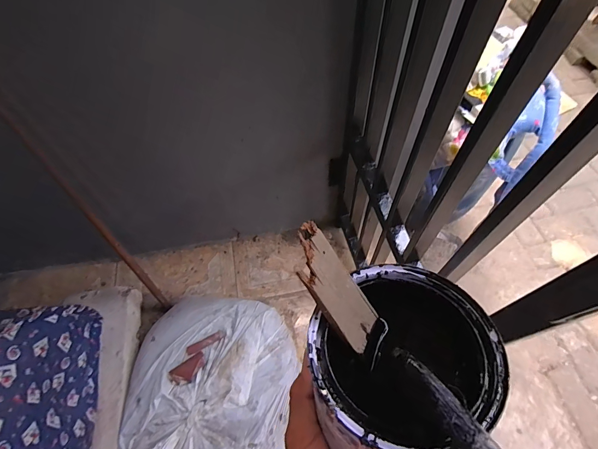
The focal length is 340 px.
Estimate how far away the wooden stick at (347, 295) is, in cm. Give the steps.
Endpoints: (298, 232), (380, 351)
Physical size ≈ 8.5 cm
Size in pixels = √((380 - 298)² + (351 - 232)²) = 145 px
Depth = focal length · physical size / size in pixels = 340 · 8.5 / 145 = 19.9 cm
